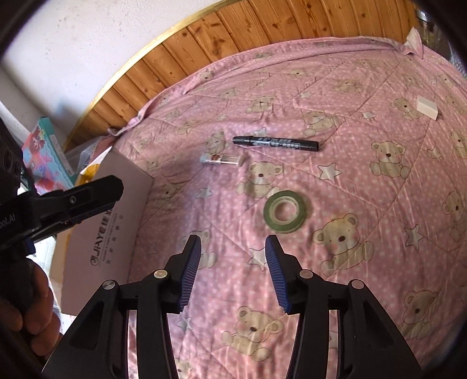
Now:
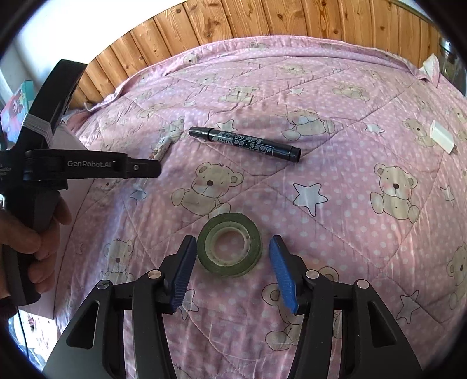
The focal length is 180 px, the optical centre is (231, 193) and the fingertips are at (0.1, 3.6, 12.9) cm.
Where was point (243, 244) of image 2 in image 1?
[293, 209]
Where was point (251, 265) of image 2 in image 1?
[302, 220]
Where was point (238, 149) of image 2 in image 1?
[274, 148]
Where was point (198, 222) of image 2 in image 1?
[259, 202]
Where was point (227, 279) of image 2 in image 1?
[288, 233]
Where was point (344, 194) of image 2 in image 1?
[352, 166]
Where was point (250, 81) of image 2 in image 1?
[266, 91]
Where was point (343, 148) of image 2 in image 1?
[347, 135]
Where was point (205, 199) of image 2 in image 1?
[260, 187]
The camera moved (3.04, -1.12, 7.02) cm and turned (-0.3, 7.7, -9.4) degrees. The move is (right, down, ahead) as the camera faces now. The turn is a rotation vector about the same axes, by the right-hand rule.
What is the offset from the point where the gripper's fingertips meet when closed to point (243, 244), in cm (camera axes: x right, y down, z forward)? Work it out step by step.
In image 1: (293, 209)
Lens distortion: small
Without the rotation = (293, 209) rotated by (0.3, -7.7, 9.4) degrees = (264, 215)
Disparity in y = 215 - 244 = -29 px
Pixels from centre = 215 - 193 = 22 px
Depth = (focal length * move down - pixels from centre * move ahead) / disparity = (180 * (-1.12) - 22 * 7.02) / (-29) = (-201.6 - 154.44) / (-29) = -356.04 / (-29) = 12.3 cm
Right of the camera = (x - centre x) * depth / focal length = (243 - 231) * 12.3 / 180 = 0.8 cm
Down from the camera = (y - centre y) * depth / focal length = (244 - 193) * 12.3 / 180 = 3.5 cm
From the fingertips = (right, down, depth) - fingertips = (0.8, 3.5, 12.3) - (0.1, 3.6, 12.9) = (0.7, -0.1, -0.6) cm
Between the fingers? yes
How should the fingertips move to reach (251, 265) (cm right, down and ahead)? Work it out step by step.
In image 1: (302, 220)
Lens distortion: small
Without the rotation = (302, 220) rotated by (0.3, -7.7, 9.4) degrees = (270, 227)
Disparity in y = 227 - 265 = -38 px
Pixels from centre = 227 - 193 = 34 px
Depth = (focal length * move down - pixels from centre * move ahead) / disparity = (180 * (-1.12) - 34 * 7.02) / (-38) = (-201.6 - 238.68) / (-38) = -440.28 / (-38) = 11.6 cm
Right of the camera ≈ 1.4 cm
Down from the camera ≈ 4.9 cm
From the fingertips = (right, down, depth) - fingertips = (1.4, 4.9, 11.6) - (0.1, 3.6, 12.9) = (1.3, 1.3, -1.3) cm
Between the fingers? yes
